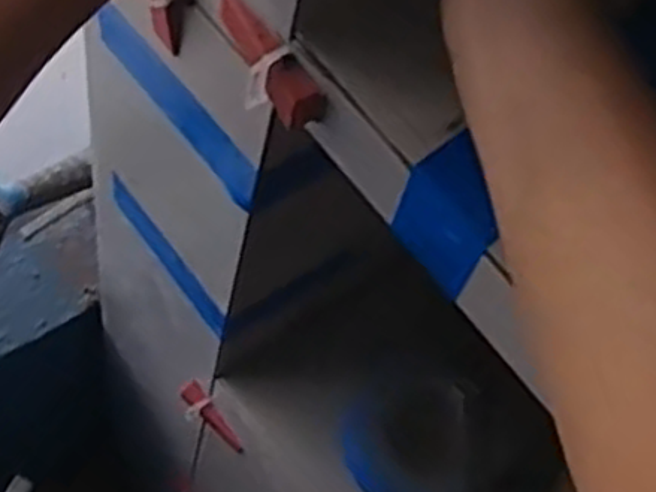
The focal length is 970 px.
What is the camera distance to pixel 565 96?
30.8cm

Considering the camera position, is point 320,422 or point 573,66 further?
point 320,422

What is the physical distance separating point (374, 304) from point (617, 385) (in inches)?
18.55

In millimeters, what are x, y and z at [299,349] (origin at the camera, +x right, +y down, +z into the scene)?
(-23, 83, 778)

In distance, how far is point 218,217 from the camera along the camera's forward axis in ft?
2.180

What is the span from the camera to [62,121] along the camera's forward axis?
98.4 centimetres

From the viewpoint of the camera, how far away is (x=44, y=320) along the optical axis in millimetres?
1001

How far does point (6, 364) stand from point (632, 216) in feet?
2.721

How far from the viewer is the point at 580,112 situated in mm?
303

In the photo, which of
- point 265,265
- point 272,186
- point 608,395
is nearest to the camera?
point 608,395

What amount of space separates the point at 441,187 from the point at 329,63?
2.79 inches

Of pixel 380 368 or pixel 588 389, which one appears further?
pixel 380 368

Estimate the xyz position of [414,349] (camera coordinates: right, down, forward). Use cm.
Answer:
(6.5, 7.9, 74.4)

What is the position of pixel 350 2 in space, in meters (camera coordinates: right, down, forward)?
(0.008, -0.096, 0.399)

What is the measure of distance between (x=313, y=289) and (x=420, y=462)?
15.8cm

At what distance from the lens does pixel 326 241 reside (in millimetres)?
645

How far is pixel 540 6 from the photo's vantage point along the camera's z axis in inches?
12.58

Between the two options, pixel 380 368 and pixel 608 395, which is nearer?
pixel 608 395

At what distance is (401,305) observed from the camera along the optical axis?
74.2 cm

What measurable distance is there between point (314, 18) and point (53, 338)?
2.266 feet

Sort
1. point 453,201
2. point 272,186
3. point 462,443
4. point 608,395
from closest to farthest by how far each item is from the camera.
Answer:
point 608,395, point 453,201, point 272,186, point 462,443

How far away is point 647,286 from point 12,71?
0.238m

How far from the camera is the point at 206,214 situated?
2.204ft
